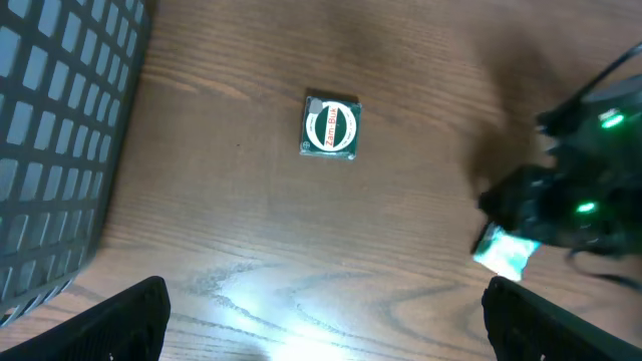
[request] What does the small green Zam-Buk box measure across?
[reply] 2.4 inches
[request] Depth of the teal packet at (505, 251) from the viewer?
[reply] 14.3 inches
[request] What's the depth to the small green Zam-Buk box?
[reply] 14.3 inches
